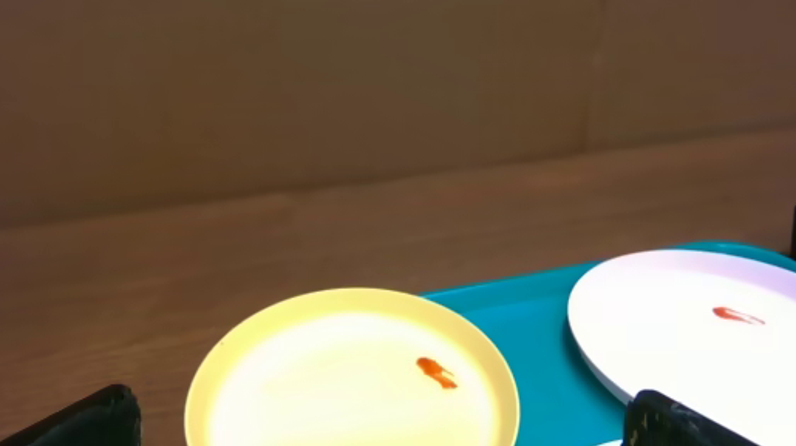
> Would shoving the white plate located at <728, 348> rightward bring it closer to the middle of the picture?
no
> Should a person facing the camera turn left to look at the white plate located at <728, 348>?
yes
